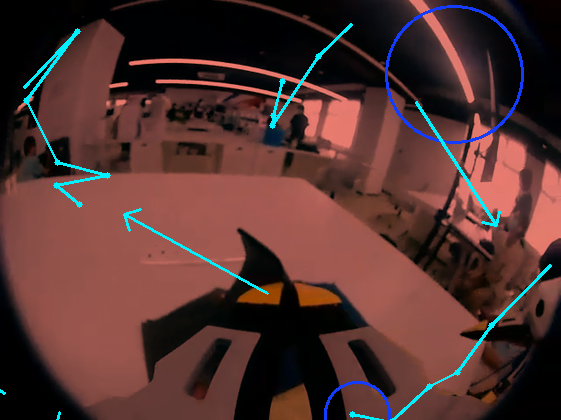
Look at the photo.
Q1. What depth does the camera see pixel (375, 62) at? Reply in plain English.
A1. Its depth is about 7.5ft.

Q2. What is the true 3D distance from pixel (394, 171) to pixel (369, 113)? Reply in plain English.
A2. Around 5.6ft, point to point.

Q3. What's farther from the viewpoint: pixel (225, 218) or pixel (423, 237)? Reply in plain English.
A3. Pixel (423, 237) is deeper.

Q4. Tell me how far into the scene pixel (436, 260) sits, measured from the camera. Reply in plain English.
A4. 6.4ft.

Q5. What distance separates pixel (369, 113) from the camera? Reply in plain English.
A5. Maybe 12.8ft.

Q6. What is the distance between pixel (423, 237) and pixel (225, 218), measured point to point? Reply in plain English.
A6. Somewhere around 8.7ft.

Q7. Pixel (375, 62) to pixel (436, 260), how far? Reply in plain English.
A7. approx 11.1ft

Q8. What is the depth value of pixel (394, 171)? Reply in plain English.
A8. About 14.5ft.

